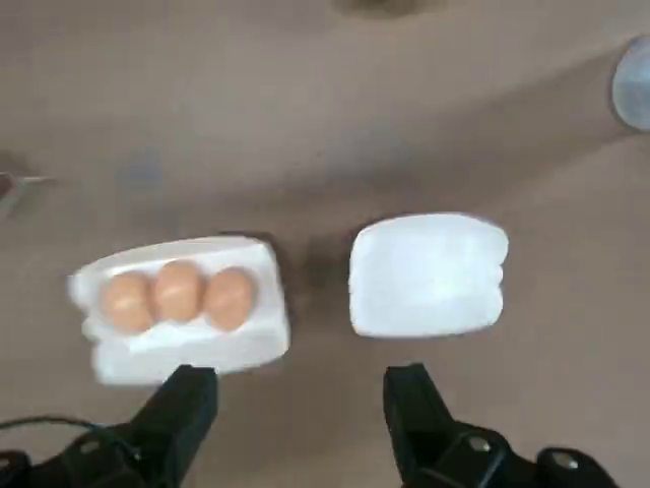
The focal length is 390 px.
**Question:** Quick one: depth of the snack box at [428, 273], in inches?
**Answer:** Estimated at 14 in.

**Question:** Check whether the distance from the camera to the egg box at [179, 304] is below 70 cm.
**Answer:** Yes.

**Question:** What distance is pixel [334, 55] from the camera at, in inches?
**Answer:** About 13 in.

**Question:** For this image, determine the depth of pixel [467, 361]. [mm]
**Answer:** Around 427 mm.

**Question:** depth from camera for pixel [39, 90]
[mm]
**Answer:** Approximately 318 mm.

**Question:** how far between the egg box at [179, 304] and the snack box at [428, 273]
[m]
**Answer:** The distance is about 0.22 m.

